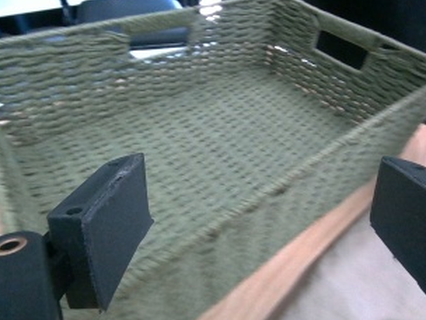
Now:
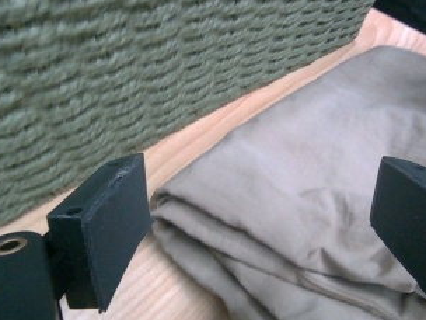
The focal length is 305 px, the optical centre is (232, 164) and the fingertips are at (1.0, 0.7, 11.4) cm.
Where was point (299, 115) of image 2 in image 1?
[368, 249]
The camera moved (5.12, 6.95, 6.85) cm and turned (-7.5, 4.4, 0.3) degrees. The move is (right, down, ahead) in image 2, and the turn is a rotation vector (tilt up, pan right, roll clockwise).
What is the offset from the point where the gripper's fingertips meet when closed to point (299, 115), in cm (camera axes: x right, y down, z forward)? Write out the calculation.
Match in image 1: (368, 249)
Lens distortion: small
Corrected for the turn = (368, 249) rotated by (7.5, -4.4, -0.3) degrees = (338, 205)
Shift in y = 205 - 115 = 90 px
Pixels from centre = 205 - 164 = 41 px
Depth = (focal length × move down - pixels from centre × move ahead) / shift = (305 × 6.95 - 41 × 6.85) / 90 = (2119.75 - 280.85) / 90 = 1838.9 / 90 = 20.4 cm
Right of the camera = (x - centre x) × depth / focal length = (299 - 232) × 20.4 / 305 = 4.5 cm
Down from the camera = (y - centre y) × depth / focal length = (115 - 164) × 20.4 / 305 = -3.3 cm
Offset = (right, down, depth) - fingertips = (4.5, -3.3, 20.4) - (1.0, 0.7, 11.4) = (3.5, -4.0, 9.0) cm
Would the fingertips close on that exact spot? no
